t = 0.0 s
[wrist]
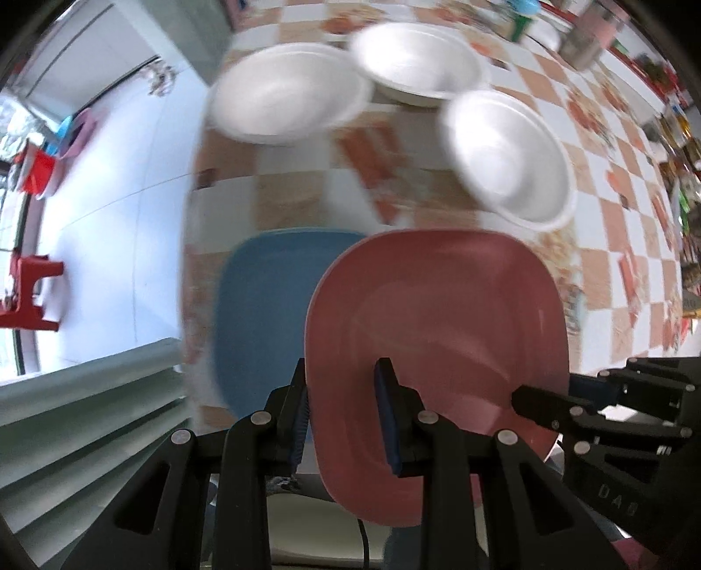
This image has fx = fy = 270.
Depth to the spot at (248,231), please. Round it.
8 inches.
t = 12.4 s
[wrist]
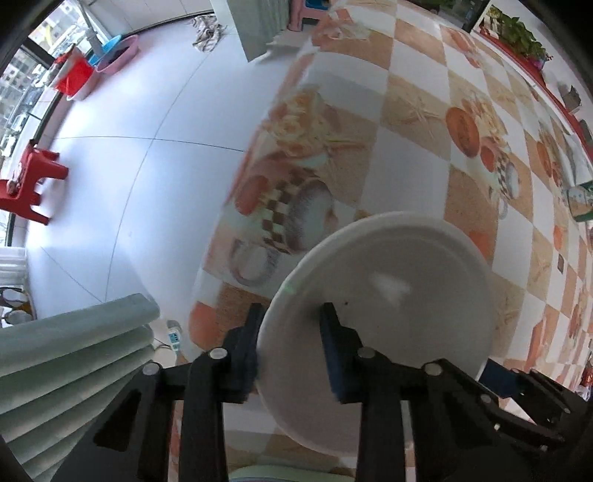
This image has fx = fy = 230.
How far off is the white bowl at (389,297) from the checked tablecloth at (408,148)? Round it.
4 inches.
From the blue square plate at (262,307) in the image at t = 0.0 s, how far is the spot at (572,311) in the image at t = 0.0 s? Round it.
10 inches.
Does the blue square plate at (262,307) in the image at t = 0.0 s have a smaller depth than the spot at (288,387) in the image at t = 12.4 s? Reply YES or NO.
NO.
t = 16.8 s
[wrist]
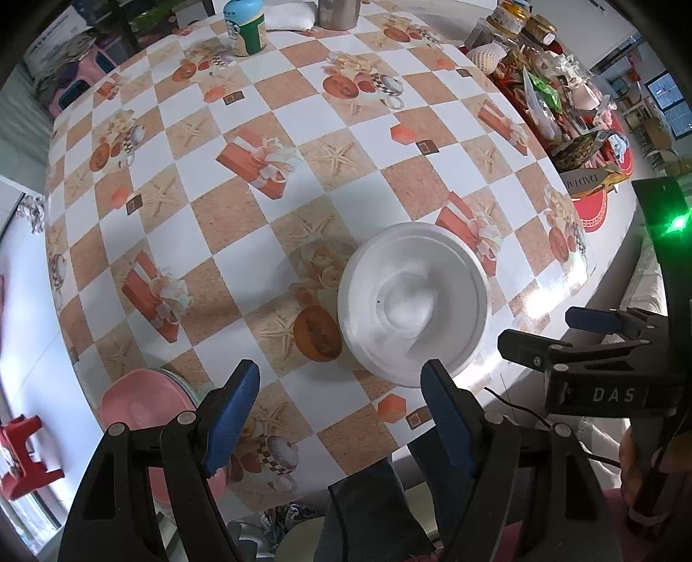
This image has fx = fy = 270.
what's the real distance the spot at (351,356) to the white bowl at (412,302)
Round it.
3 inches.
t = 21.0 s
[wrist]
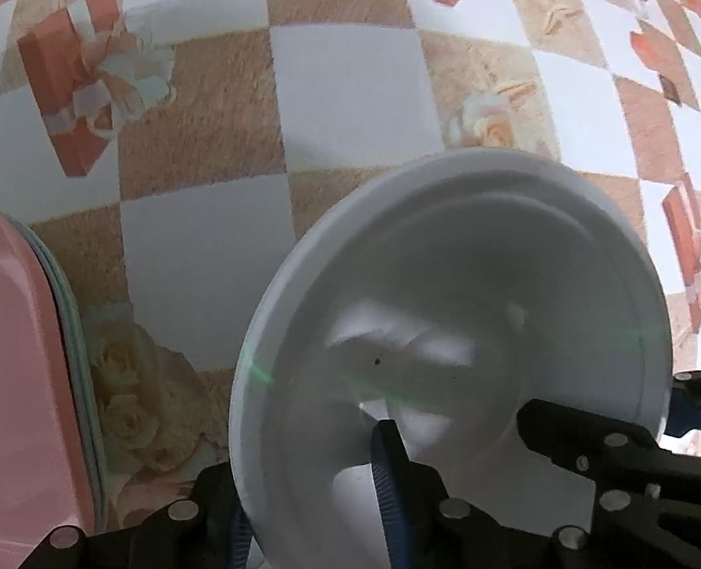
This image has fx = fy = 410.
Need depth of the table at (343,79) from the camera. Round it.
6 inches.
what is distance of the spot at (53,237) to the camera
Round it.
5 inches.
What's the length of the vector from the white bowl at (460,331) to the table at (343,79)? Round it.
4 inches.
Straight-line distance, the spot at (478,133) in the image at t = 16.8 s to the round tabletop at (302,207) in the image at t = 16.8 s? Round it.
10 inches.
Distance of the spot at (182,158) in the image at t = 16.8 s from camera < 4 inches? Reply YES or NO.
NO.
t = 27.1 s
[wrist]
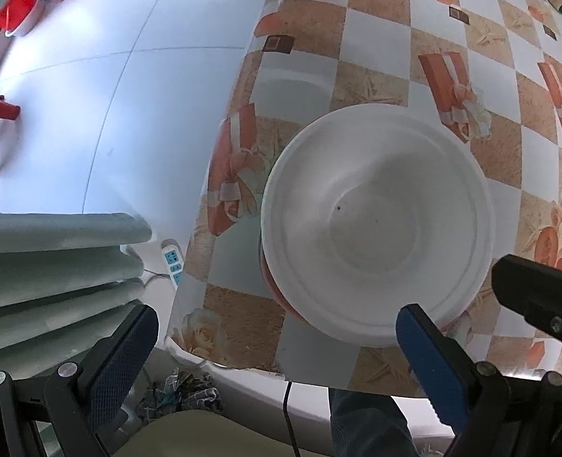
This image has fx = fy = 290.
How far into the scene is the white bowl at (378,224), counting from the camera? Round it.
7 inches.
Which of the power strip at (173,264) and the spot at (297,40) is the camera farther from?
The power strip at (173,264).
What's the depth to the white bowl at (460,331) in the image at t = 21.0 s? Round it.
5 inches.
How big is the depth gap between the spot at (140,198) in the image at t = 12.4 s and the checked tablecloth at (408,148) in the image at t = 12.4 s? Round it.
23 inches.
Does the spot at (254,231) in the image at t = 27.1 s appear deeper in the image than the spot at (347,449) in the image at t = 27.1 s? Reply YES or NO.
NO.
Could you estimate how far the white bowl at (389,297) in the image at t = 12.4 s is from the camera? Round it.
5 inches.
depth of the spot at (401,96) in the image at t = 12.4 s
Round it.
5 inches.
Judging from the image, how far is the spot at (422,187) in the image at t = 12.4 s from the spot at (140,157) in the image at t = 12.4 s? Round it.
39 inches.
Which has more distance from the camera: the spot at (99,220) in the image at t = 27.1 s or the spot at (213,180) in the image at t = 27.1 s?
The spot at (99,220) in the image at t = 27.1 s.
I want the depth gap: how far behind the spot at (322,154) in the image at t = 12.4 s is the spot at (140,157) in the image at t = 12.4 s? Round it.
24 inches.
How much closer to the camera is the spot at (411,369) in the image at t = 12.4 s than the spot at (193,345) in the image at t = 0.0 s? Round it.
5 inches.
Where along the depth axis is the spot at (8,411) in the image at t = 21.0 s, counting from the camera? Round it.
4 inches.
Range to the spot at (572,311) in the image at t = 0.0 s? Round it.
7 inches.
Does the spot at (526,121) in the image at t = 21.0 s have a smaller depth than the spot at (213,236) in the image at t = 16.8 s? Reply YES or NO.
YES.
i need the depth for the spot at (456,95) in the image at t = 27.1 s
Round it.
8 inches.
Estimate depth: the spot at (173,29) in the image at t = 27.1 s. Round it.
32 inches.
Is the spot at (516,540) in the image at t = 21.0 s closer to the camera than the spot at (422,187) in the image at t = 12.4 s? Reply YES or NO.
YES.
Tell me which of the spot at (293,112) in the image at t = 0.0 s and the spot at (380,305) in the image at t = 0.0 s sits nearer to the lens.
The spot at (380,305) in the image at t = 0.0 s.
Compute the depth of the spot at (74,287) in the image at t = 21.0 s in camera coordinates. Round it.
5 inches.
